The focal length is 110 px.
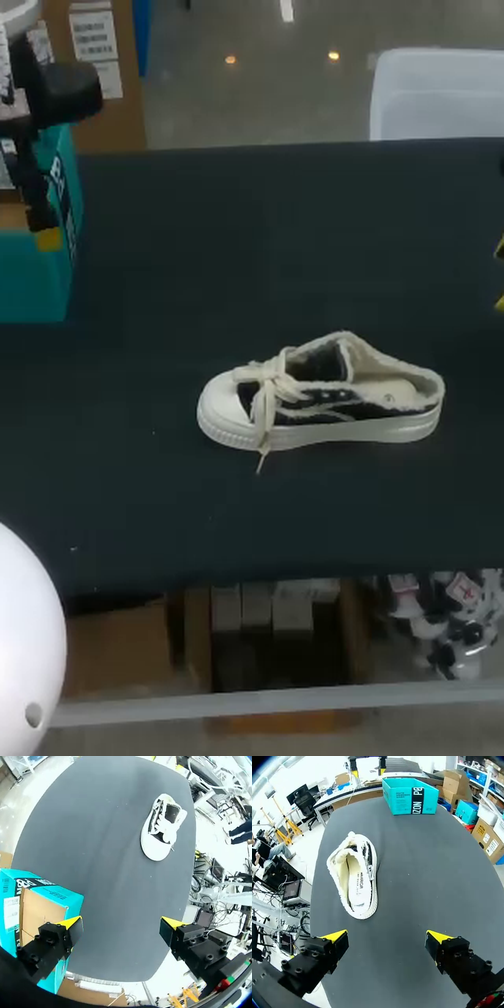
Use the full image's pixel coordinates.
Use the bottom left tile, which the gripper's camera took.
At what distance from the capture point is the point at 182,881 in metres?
0.360

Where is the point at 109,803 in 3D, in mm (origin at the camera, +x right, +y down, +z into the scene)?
(-56, -279, 317)

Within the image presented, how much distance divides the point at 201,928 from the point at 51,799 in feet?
1.845

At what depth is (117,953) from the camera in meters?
0.326

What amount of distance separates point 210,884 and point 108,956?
52.67 inches

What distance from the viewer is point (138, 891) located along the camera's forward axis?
33.4 cm

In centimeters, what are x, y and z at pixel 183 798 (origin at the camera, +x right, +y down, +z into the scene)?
(28.7, -40.5, 37.1)

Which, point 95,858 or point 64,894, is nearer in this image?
point 64,894

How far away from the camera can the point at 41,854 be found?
28.4 centimetres

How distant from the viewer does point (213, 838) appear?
4.497 ft

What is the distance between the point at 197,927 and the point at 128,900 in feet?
0.860

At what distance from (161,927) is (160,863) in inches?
10.42

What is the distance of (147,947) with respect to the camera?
34.2cm

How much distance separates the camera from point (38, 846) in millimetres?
280

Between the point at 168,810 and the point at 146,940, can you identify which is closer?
the point at 168,810

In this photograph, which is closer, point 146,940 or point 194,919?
point 146,940

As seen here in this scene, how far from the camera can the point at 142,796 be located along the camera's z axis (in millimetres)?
337
